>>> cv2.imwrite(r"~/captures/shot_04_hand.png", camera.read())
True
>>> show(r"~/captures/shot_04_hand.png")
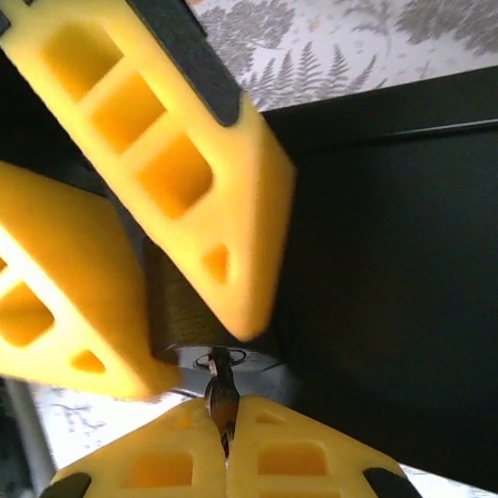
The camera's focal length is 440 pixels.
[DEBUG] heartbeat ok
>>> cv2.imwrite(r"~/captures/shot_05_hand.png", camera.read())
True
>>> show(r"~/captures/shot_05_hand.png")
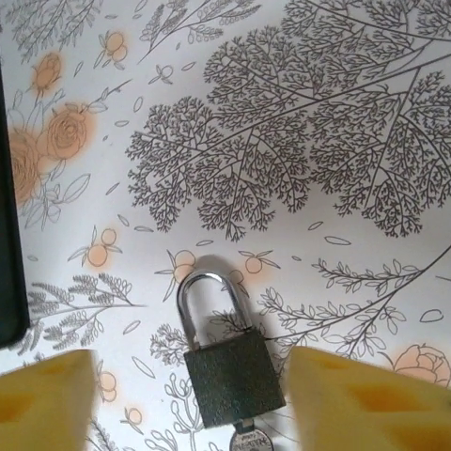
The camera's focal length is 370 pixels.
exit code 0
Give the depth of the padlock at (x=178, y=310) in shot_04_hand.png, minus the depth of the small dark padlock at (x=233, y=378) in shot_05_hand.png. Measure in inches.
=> -2.3 inches
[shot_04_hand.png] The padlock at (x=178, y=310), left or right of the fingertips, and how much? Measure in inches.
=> 0.4 inches to the left
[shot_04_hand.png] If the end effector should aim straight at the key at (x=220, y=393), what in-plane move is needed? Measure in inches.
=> 0.1 inches to the left, then 0.4 inches up
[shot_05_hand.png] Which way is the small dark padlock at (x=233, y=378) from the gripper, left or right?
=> right
